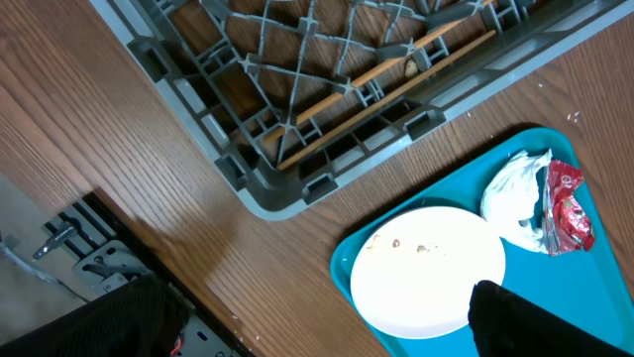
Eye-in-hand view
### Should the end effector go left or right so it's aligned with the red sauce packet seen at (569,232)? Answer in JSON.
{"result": "right"}

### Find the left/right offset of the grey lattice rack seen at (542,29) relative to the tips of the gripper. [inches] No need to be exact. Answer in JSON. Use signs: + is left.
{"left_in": -7}

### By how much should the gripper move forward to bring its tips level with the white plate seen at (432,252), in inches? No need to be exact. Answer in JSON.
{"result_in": 9}

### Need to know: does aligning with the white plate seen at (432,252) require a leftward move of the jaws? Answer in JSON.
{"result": false}

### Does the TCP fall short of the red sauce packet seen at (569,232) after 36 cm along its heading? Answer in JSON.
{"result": false}

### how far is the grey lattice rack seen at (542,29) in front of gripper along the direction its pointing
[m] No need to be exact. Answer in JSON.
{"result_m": 0.22}

